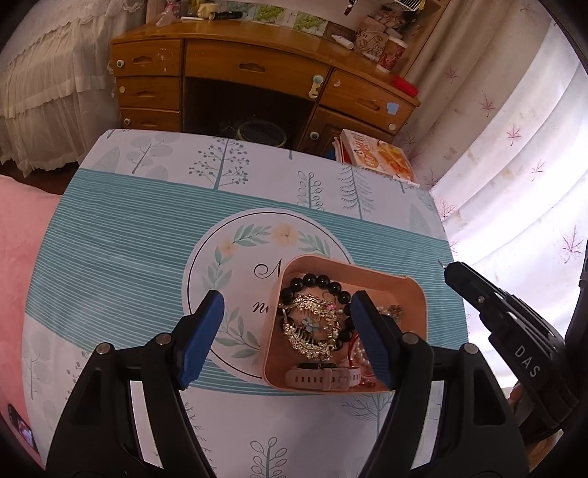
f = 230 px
Prompt: Estimate, in the real 3D scene, the distance from the gold rhinestone hair comb near (312, 327) to the pink box near (407, 290). [centimetres]
Response: 12.6 cm

Prompt: Of the gold rhinestone hair comb near (312, 327) and the pale pink watch near (323, 378), which sits deeper in the scene?
Response: The gold rhinestone hair comb

Prompt: Compute the norm of the vector from the spot at (218, 406) to the pale pink watch near (323, 378). [centimetres]
Response: 10.6 cm

Prompt: Now find how far the spot at (404, 253) is from the spot at (384, 304). [centimetres]
Response: 9.7 cm

Prompt: closest to cam between the spot at (218, 406) and the pink box near (407, 290)?
Response: The spot at (218, 406)

Prompt: depth of the spot at (386, 195) relative to the spot at (266, 358), how much more
[centimetres]
Response: 21.0 cm

Prompt: Compute the depth of the spot at (404, 253) in camera coordinates. [centimetres]
Response: 31.3 cm

Prompt: Which is nearer to us in this shot, the spot at (186, 407) or the spot at (232, 273)?
Response: The spot at (186, 407)

